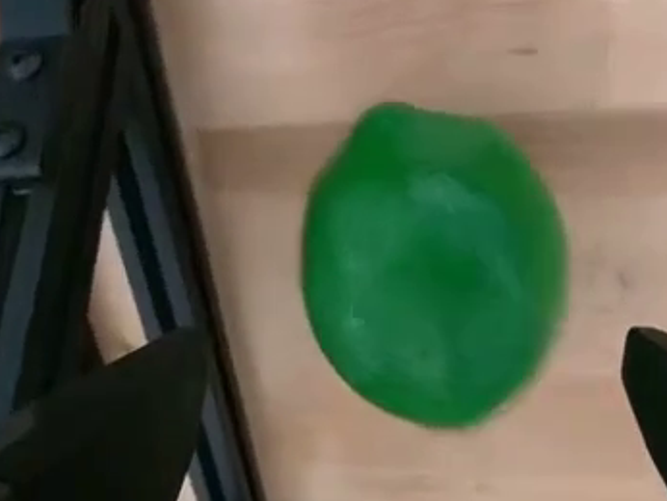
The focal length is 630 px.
<question>up or down, gripper frame, gripper line to the green lime, how far
[cm]</question>
<answer>0.4 centimeters up</answer>
<question>How far do I shift left or right to line up with the green lime? [cm]</question>
<answer>0.6 centimeters right</answer>
<question>Along the direction of approach, how far does the green lime lie ahead of the tips? [cm]</question>
<answer>2.9 centimeters</answer>
